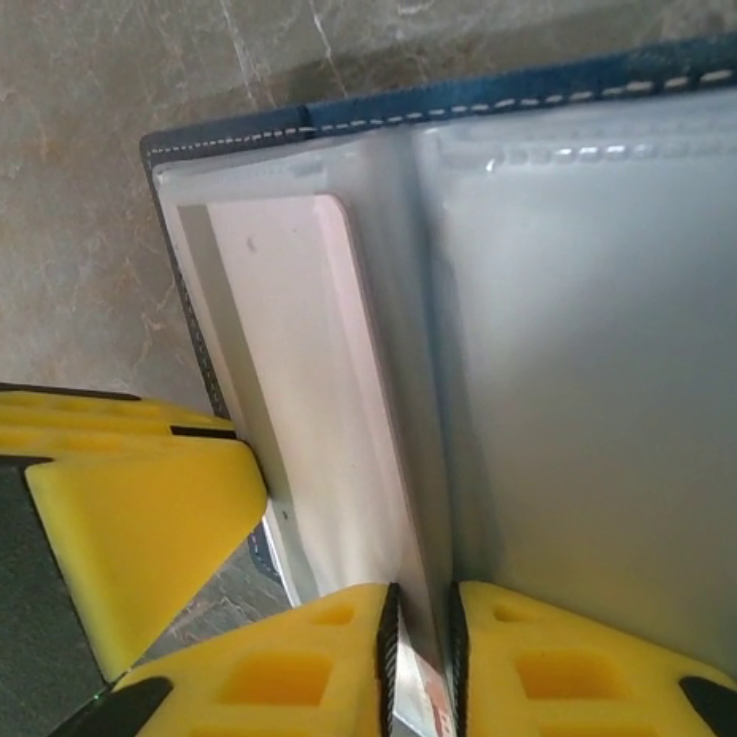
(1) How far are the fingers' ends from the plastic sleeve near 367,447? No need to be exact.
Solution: 3 centimeters
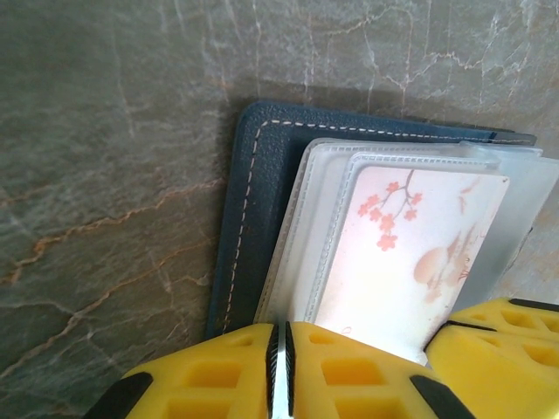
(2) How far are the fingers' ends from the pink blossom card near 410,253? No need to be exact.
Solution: 4 centimeters
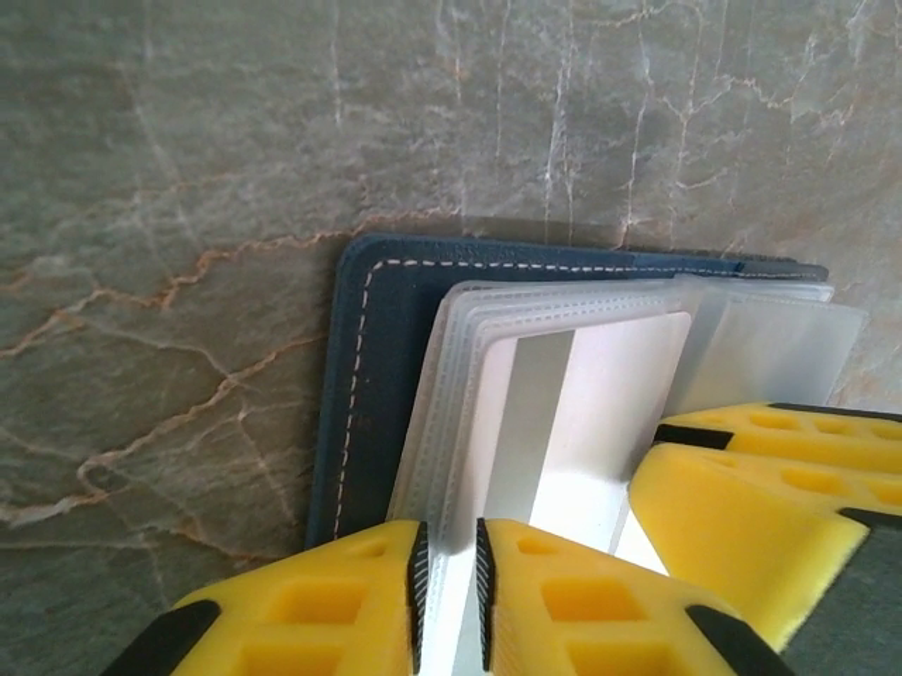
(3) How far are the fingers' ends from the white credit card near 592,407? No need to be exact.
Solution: 4 centimeters
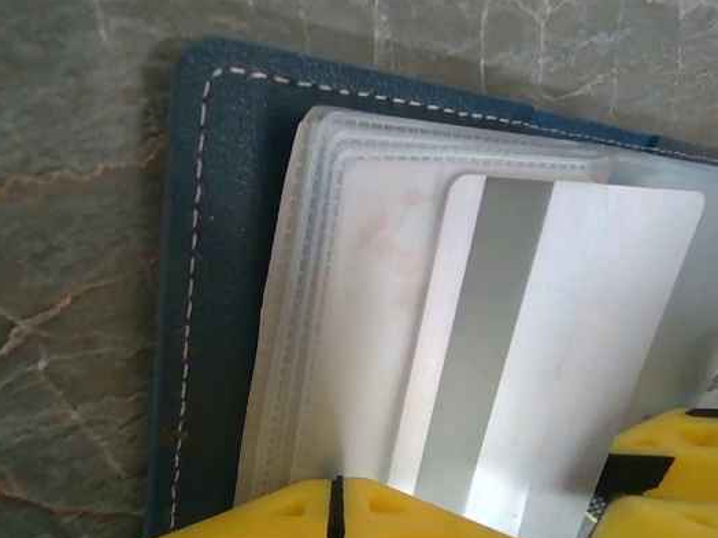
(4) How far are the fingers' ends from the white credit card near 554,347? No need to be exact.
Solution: 5 centimeters
